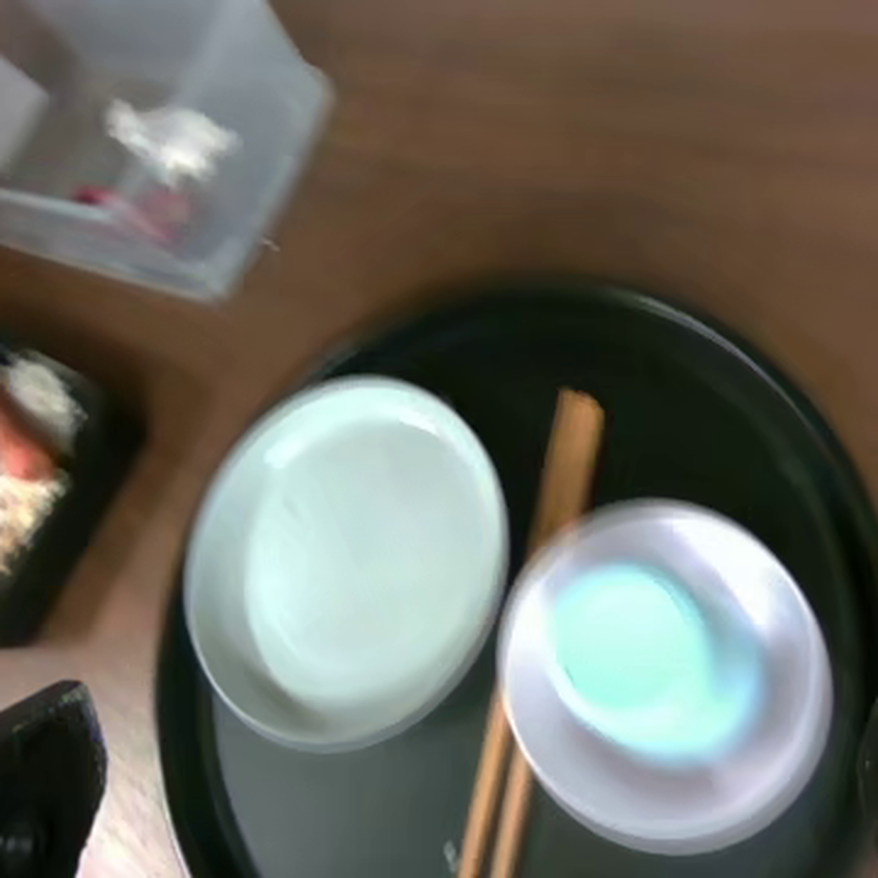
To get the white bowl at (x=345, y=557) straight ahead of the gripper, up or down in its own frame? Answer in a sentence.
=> It's down in the gripper's frame.
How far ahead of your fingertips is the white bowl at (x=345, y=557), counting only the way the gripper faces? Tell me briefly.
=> 28.7 cm more.
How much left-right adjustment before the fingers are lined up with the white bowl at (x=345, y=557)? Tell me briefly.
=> From here, 7.0 cm left.
